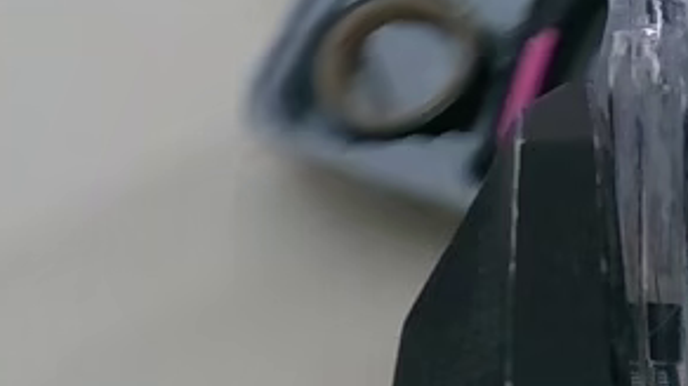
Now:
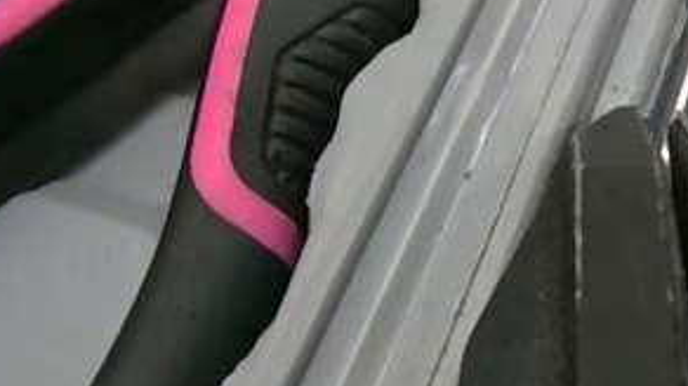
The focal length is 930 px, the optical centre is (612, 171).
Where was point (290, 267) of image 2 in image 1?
out of view
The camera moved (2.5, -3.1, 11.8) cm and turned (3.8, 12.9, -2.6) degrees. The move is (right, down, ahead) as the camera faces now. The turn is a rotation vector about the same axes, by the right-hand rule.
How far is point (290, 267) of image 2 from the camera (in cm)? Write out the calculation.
In image 1: out of view, so can't triangulate
Depth ≈ 9.2 cm
